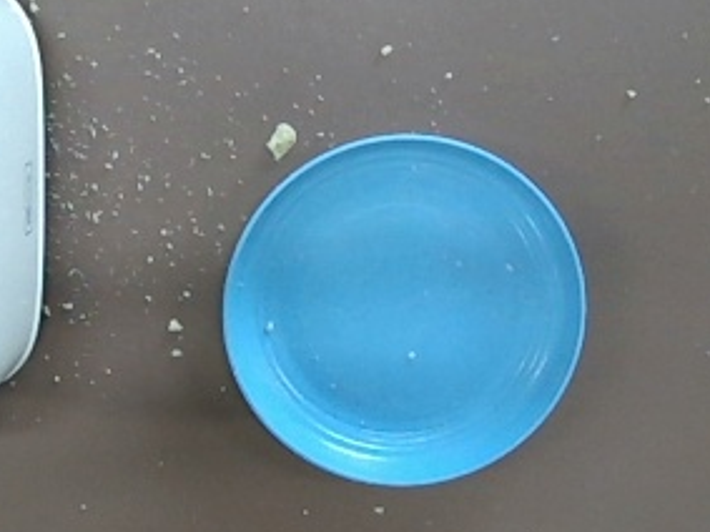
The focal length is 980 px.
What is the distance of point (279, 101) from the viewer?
0.532 metres

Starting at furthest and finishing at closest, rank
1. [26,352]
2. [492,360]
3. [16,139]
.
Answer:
[492,360], [26,352], [16,139]

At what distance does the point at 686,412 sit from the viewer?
0.585m

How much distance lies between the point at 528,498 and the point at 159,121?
308 millimetres

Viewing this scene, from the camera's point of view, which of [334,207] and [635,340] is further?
[635,340]

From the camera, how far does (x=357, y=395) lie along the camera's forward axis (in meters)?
0.564

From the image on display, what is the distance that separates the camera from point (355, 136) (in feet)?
1.767

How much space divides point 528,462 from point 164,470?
0.214 meters

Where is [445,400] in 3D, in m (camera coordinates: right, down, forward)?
(0.050, 0.077, 0.567)

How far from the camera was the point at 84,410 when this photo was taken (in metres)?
0.560

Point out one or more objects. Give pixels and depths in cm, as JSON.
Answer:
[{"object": "empty blue plate", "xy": [407, 307], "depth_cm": 55.5}]

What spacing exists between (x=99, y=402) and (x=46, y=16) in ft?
0.727

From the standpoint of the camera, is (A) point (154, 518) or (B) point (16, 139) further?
(A) point (154, 518)

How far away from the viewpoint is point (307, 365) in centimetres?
55.8

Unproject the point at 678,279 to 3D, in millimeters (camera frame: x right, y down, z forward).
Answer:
(182, 7, 568)

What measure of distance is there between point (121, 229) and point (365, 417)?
0.176 metres

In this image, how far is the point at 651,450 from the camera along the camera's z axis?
1.932ft

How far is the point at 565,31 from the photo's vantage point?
53.5 centimetres
